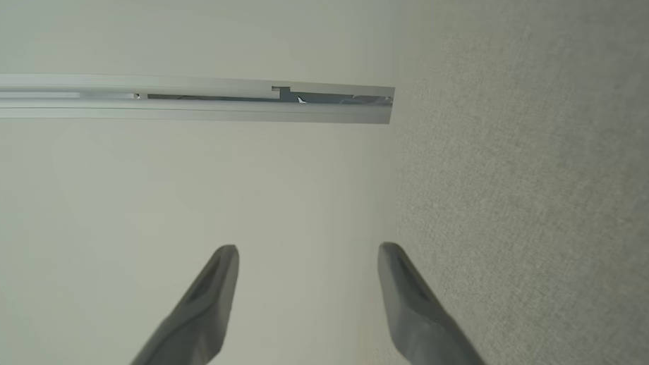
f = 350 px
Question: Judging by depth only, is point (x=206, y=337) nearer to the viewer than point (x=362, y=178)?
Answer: Yes.

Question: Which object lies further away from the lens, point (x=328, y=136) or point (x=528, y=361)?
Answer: Point (x=328, y=136).

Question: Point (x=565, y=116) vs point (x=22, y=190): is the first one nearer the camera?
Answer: Yes.

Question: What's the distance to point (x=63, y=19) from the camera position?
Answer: 58.2 centimeters.

